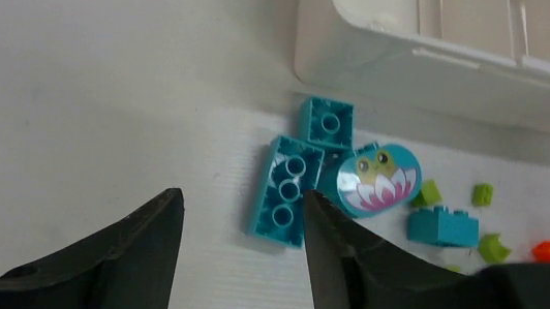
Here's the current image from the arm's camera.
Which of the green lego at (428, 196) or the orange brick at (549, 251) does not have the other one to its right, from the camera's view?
The orange brick

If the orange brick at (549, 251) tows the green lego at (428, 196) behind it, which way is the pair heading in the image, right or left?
Right

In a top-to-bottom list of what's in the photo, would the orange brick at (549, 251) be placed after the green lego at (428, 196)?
Yes

